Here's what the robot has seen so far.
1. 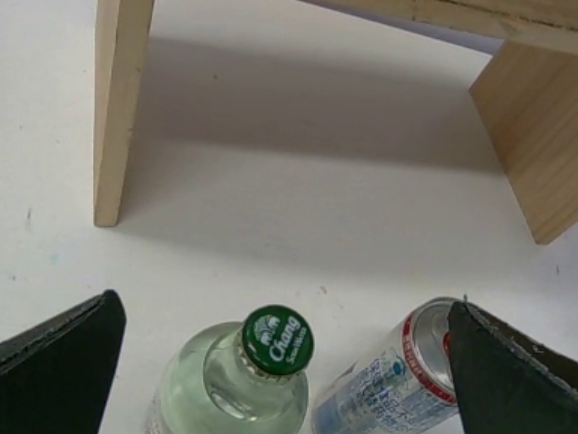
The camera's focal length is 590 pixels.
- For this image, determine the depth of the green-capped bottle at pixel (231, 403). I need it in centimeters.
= 22.7
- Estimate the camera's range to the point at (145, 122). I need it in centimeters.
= 46.3
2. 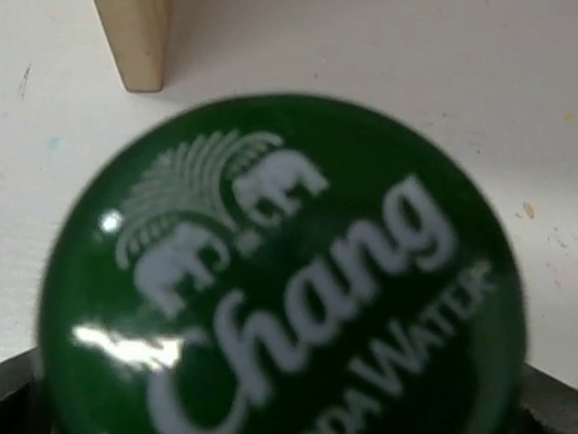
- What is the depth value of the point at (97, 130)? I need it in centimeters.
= 22.9
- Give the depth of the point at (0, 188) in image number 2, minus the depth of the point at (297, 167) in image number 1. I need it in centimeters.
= -27.1
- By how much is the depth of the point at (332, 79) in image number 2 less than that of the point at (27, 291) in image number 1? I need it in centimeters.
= 11.3
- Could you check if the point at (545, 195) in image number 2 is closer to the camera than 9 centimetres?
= no
